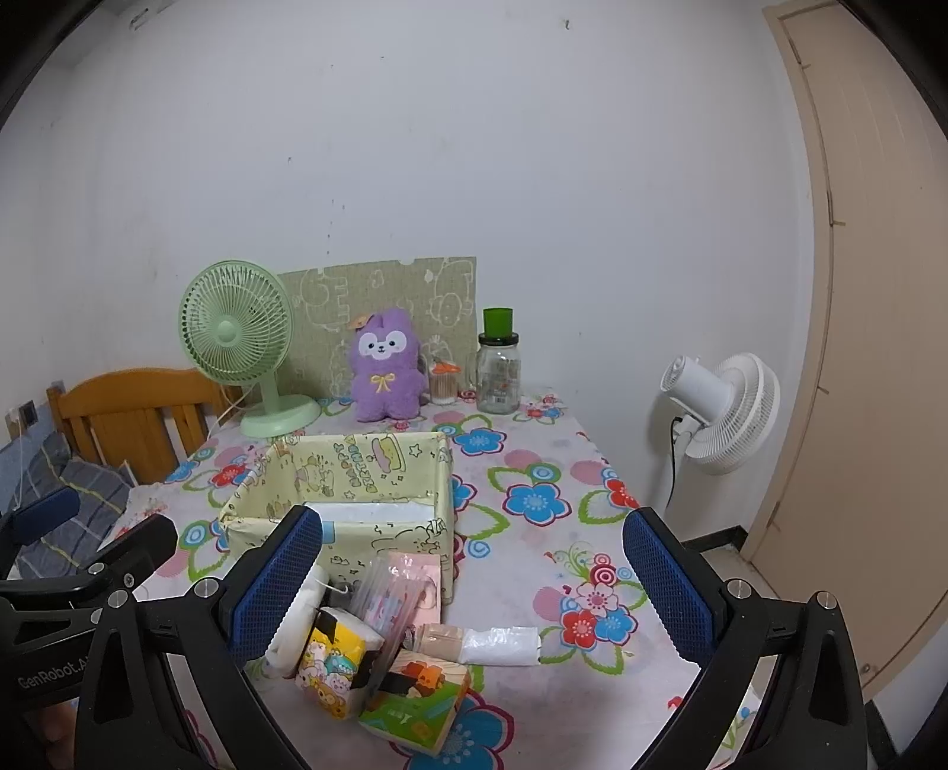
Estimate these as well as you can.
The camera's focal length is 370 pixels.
Estimate the distance between the camera and the white floor fan.
(A) 40.7 inches (B) 65.6 inches (C) 25.2 inches
(C) 25.2 inches
Can you estimate how wide the purple plush actually is?
(A) 5.0 inches (B) 3.5 inches
(A) 5.0 inches
Where along the depth axis is the purple plush, counting from the camera?
(A) 37.9 inches (B) 16.9 inches (C) 25.3 inches
(C) 25.3 inches
